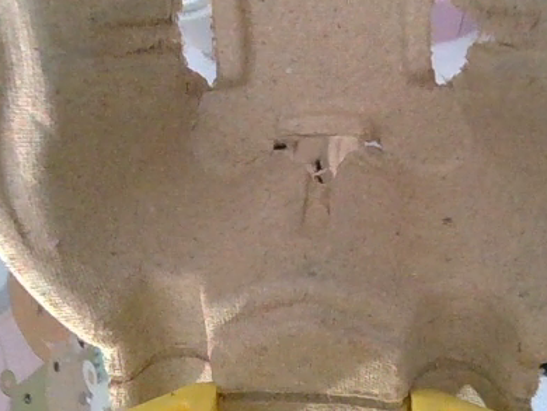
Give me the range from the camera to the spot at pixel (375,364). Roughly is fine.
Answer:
Maybe 8 cm.
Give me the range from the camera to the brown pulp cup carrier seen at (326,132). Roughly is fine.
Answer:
Maybe 10 cm.
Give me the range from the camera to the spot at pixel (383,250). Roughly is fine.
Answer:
Maybe 9 cm.
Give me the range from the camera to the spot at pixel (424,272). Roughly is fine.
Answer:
Maybe 9 cm.
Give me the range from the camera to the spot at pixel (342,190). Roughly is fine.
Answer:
Maybe 10 cm.
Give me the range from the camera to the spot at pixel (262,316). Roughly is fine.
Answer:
Maybe 9 cm.
